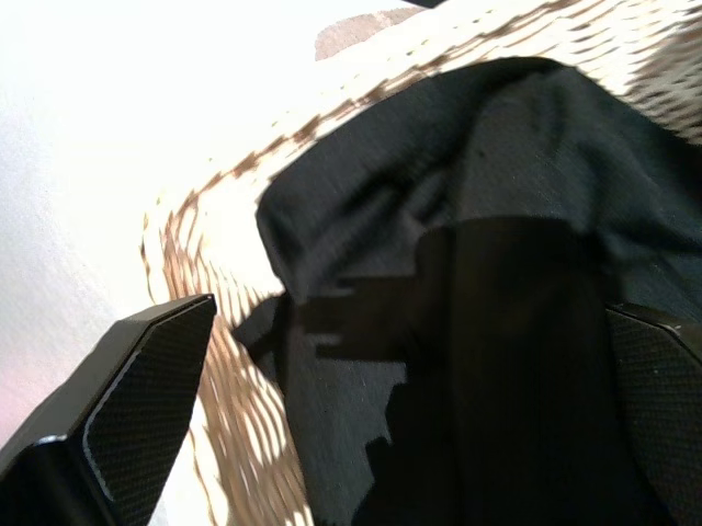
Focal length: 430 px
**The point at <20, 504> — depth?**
About 0.054m from the camera.

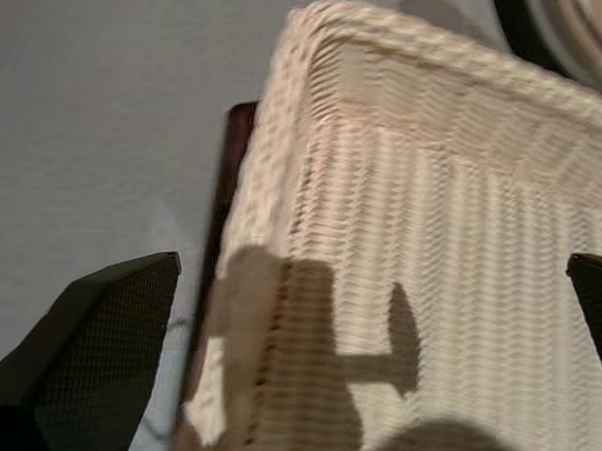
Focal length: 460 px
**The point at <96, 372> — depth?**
About 0.074m from the camera.

